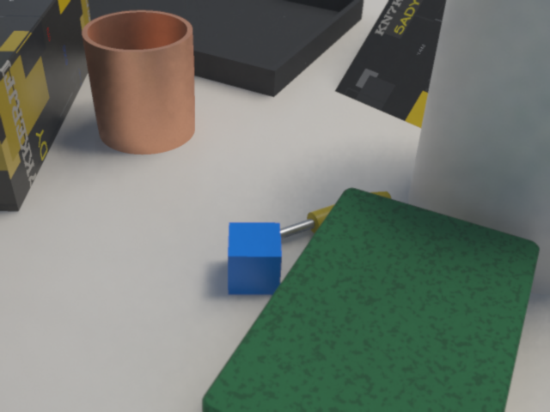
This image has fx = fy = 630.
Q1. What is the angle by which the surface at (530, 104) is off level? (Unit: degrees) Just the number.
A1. 90

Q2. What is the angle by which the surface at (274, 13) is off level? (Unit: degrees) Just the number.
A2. 0

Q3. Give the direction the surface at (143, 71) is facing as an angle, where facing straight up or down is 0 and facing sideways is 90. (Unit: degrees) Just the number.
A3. 90

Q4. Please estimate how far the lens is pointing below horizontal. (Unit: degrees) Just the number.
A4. 37

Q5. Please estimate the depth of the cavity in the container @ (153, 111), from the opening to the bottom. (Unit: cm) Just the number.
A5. 4.7

